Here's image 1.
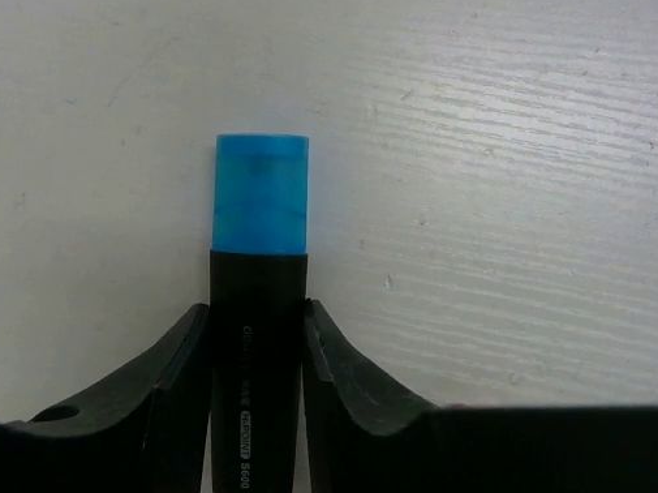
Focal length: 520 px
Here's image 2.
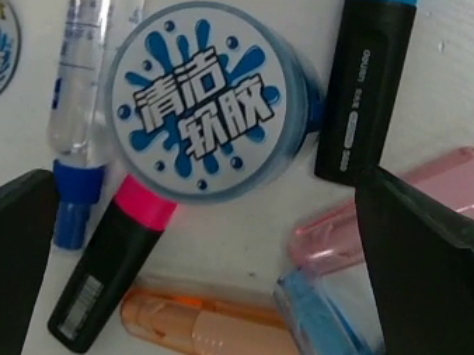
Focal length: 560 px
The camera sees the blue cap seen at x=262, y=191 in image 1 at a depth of 13 cm.
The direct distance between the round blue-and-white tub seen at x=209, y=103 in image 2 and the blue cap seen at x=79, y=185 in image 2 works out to 9 cm.
